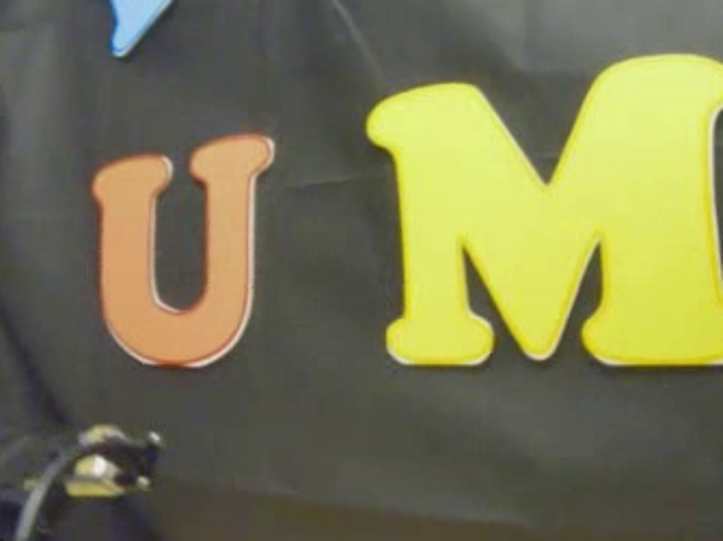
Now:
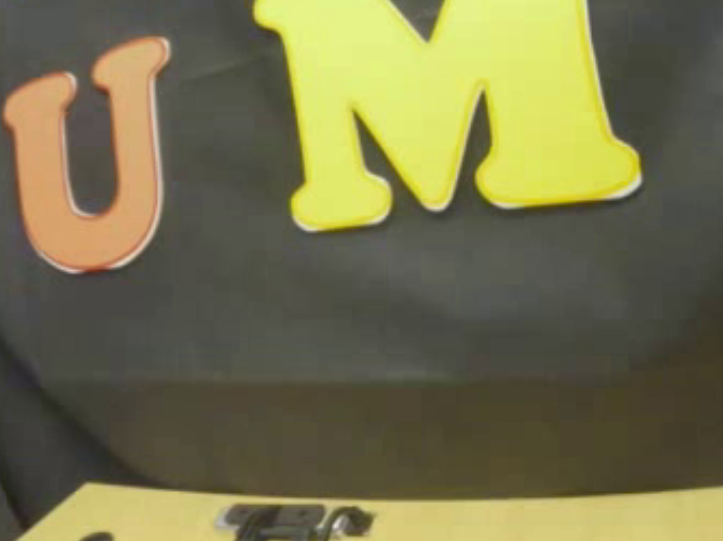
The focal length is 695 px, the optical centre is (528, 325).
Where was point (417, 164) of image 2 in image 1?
[523, 310]
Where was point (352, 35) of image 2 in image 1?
[468, 166]
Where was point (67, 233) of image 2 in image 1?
[147, 324]
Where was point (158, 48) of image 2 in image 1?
[262, 148]
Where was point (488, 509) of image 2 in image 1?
out of view
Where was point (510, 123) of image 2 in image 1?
[623, 279]
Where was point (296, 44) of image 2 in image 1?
[408, 167]
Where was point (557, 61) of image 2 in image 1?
[678, 219]
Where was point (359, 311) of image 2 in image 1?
[448, 447]
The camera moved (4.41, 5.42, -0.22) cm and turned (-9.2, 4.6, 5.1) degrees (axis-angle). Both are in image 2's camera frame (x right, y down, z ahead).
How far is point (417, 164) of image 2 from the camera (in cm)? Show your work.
Match in image 1: (523, 310)
Lens distortion: too large to triangulate
Depth by eye ≈ 64.3 cm
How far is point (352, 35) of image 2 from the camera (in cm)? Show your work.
Match in image 1: (468, 166)
Lens distortion: too large to triangulate
Depth by eye ≈ 61.6 cm
